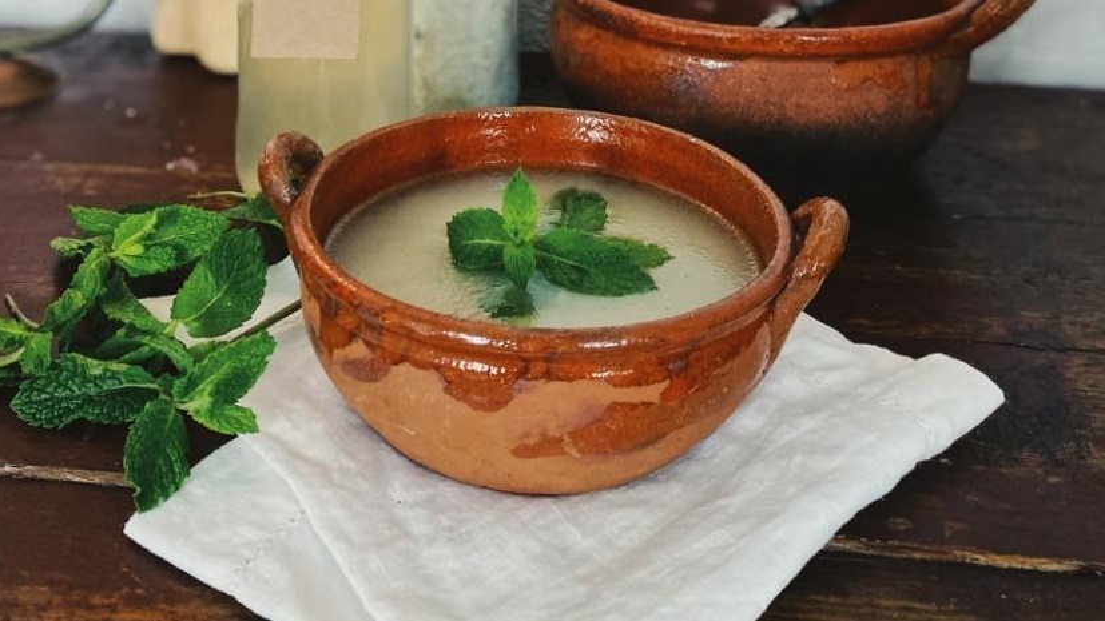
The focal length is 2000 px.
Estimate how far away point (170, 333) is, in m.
0.715
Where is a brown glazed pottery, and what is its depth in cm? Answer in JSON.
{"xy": [544, 373], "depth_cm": 62.7}
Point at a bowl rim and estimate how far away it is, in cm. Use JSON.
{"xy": [543, 338], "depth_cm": 62.1}
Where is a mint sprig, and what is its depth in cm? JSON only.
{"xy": [136, 342], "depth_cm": 72.3}
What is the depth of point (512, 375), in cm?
62.8
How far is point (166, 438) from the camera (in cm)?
67.6
